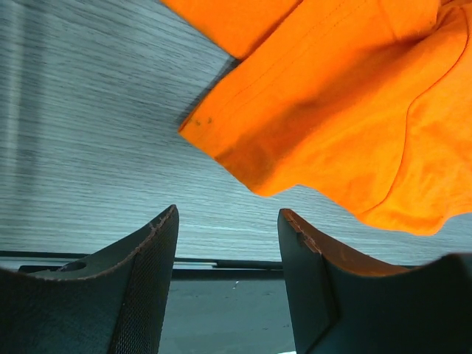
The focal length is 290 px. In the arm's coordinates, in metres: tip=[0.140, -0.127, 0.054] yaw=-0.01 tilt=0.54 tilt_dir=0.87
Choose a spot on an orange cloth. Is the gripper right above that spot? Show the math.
Orange cloth: at (346, 101)
Where the gripper would land: (205, 176)
Gap right in the image: about 0.093 m
Gap up in the image: about 0.045 m
Image right, in the arm's axes = (cos(yaw), sin(yaw)) = (cos(-0.01), sin(-0.01)) = (1.000, -0.010)
Image up, in the arm's axes = (-sin(yaw), cos(yaw)) = (0.010, 1.000)
Move = gap right * image right + gap up * image up = 0.093 * (1.000, -0.010) + 0.045 * (0.010, 1.000) = (0.093, 0.044) m
Target = tip + move = (0.140, -0.127) + (0.093, 0.044) = (0.233, -0.083) m
Distance to move = sqrt(0.093^2 + 0.044^2) = 0.103 m
Lined up (within 0.02 m)? 0.103 >= 0.02, so no
